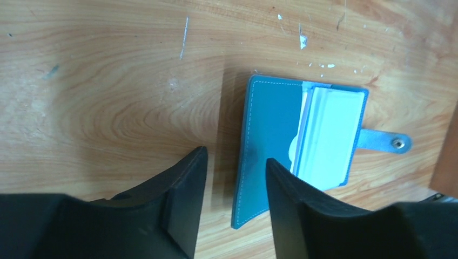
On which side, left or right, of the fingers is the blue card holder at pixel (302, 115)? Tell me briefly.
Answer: Right, judging by the image.
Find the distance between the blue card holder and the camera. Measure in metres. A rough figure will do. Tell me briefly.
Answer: Maybe 0.18 meters.
